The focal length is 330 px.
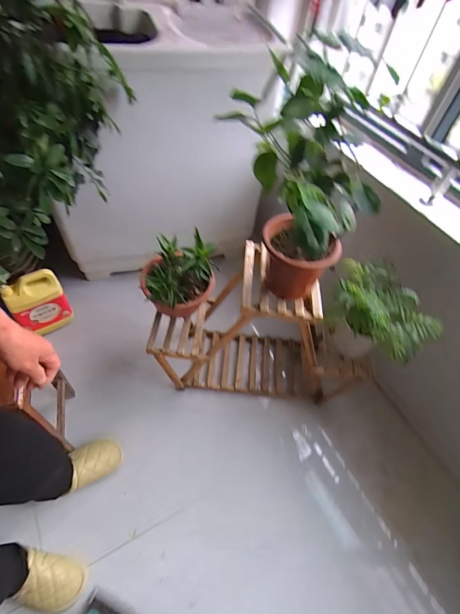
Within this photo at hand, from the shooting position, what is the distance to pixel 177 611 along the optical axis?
0.867m

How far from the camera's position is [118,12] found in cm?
107.6

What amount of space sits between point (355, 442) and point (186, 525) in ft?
2.337

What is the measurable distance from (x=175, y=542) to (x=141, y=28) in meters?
1.633

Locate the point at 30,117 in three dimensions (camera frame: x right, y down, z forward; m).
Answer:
(-0.445, -0.422, 0.727)

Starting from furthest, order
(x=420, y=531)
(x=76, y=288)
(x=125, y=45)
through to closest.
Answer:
(x=76, y=288), (x=420, y=531), (x=125, y=45)

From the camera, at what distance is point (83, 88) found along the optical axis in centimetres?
81.6

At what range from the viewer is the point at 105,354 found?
4.258ft

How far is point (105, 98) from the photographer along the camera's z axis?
0.875 m

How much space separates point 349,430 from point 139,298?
106.2 cm

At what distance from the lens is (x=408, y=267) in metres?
1.012

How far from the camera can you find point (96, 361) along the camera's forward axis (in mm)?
1271

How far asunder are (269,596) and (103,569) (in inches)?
18.41

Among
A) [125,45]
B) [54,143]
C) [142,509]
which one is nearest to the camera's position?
[54,143]

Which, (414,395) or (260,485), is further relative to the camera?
(414,395)

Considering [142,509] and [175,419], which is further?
[175,419]

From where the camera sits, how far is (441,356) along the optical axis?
1.124 m

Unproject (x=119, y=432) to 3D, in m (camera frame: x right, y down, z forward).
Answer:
(-0.387, 0.439, 1.141)

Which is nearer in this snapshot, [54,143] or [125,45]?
[54,143]

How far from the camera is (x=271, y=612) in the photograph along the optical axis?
0.894 metres

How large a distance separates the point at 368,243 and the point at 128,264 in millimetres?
983

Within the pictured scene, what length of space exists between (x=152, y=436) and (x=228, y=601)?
506 millimetres

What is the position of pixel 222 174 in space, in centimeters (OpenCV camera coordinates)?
(-2.9, -47.5, 116.9)
